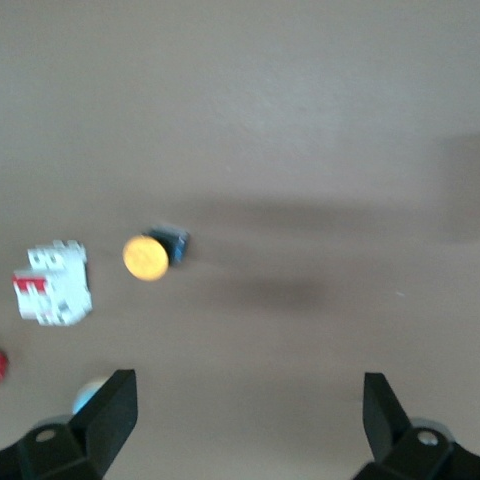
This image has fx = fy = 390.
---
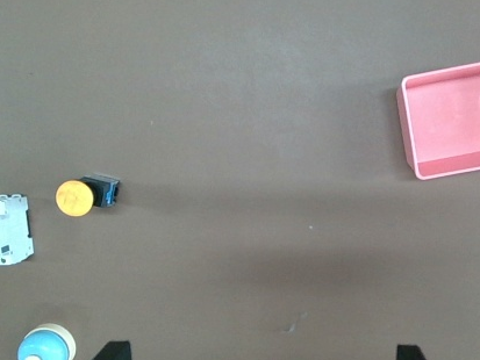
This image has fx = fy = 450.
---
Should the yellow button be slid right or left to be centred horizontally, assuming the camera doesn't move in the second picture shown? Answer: right
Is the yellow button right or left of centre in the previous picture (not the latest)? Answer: left
